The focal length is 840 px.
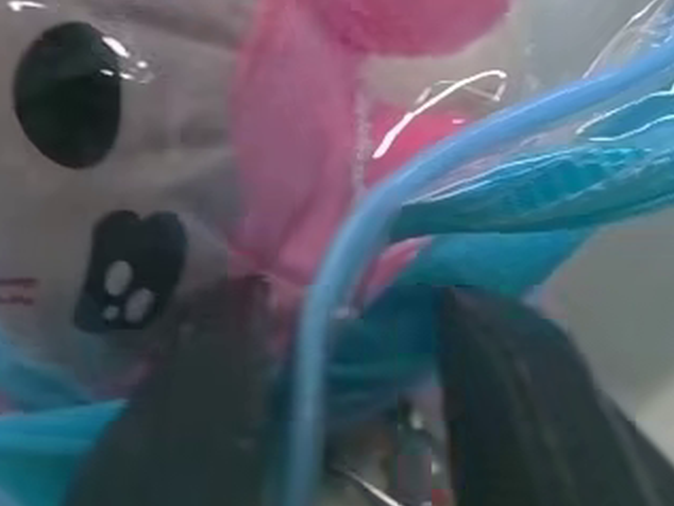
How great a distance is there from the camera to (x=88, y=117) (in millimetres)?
88

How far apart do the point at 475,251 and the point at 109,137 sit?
4.2 centimetres

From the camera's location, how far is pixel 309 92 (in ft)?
0.320

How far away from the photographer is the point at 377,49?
0.106 meters

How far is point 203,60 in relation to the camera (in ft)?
0.299

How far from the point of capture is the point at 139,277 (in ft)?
0.301

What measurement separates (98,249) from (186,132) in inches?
0.63

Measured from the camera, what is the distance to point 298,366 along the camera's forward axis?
8.7cm

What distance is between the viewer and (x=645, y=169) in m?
0.097

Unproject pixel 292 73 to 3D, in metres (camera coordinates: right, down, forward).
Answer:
(-0.005, -0.021, 0.096)

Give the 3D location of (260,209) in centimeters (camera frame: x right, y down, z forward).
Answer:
(-0.9, -0.5, 9.5)

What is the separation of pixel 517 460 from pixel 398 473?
33 mm

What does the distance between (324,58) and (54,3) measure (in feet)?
0.102

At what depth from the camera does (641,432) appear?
7.1 cm

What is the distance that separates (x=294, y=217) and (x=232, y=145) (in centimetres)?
1.1

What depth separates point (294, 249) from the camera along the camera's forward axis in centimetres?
9.6

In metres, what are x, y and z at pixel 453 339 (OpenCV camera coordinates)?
(0.011, 0.008, 0.083)
